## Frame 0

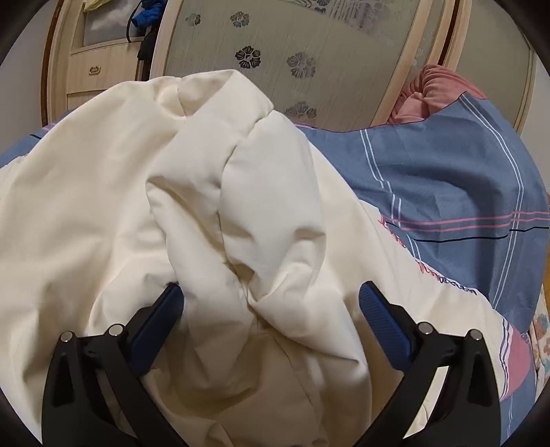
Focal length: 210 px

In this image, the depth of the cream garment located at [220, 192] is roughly 9.2 cm.
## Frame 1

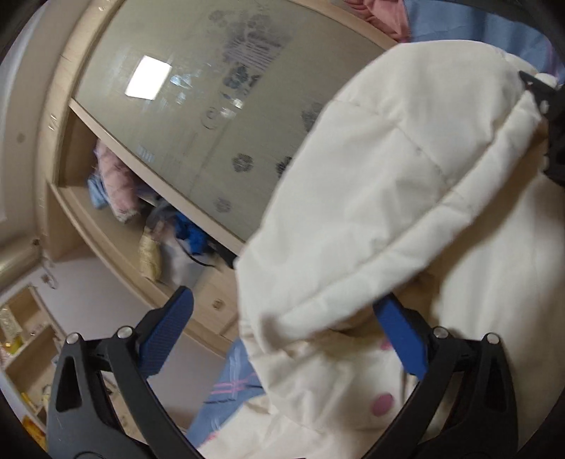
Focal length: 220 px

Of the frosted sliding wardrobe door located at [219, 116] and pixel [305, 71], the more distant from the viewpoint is the frosted sliding wardrobe door located at [219, 116].
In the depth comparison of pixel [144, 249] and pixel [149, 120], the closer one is pixel [149, 120].
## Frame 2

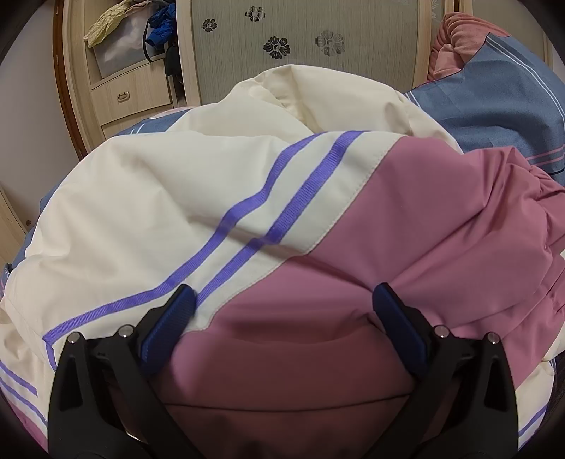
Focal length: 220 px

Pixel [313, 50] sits 49.3 cm from the camera.
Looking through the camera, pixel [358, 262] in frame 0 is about 12.2 cm away.
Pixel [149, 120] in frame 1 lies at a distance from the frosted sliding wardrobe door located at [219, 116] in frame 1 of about 28.4 cm.
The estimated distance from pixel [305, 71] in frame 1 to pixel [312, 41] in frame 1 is 10.5 cm.
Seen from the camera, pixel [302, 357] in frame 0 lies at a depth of 9.3 cm.
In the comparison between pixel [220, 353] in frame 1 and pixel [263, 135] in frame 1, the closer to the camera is pixel [263, 135] in frame 1.
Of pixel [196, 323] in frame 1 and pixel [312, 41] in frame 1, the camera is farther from pixel [196, 323] in frame 1.
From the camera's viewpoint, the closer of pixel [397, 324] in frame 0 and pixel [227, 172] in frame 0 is pixel [397, 324] in frame 0.
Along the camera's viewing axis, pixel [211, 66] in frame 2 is 52.4 cm out.
